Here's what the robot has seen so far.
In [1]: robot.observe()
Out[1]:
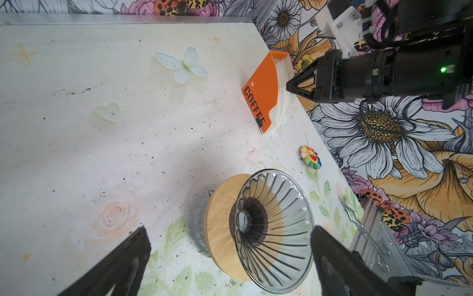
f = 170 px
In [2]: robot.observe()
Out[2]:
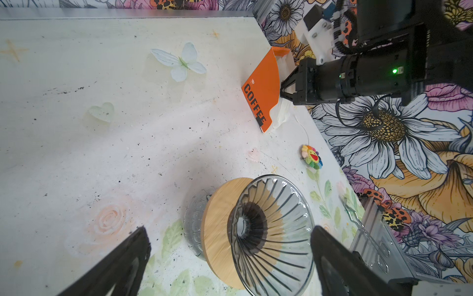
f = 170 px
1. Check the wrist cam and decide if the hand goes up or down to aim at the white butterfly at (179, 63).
up
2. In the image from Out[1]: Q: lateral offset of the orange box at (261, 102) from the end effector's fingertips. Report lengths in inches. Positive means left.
-3.1
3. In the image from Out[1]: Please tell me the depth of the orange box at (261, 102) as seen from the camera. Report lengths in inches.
15.6
